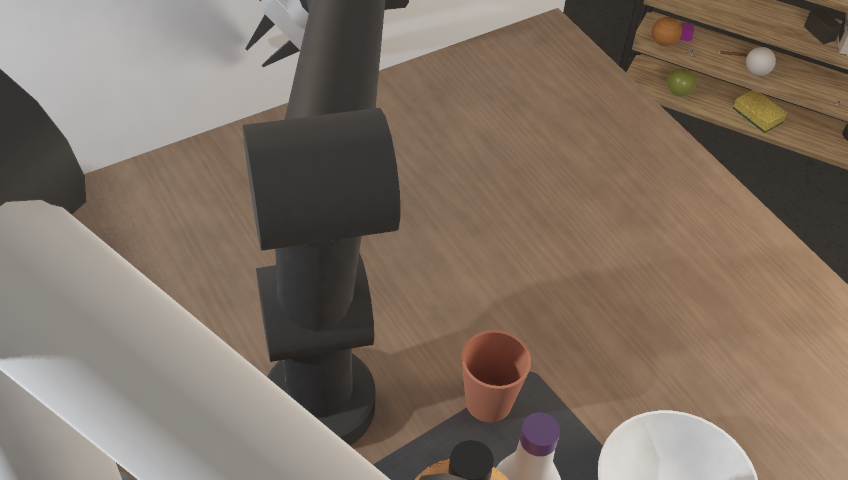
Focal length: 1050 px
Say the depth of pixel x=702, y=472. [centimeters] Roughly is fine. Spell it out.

One hundred six centimetres.

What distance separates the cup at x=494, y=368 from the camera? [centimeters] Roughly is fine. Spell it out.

One hundred eleven centimetres.

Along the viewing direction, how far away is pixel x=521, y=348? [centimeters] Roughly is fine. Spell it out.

One hundred seven centimetres.

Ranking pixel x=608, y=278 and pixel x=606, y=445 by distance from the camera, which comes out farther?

Pixel x=608, y=278.

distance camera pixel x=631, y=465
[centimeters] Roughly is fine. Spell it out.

One hundred six centimetres.

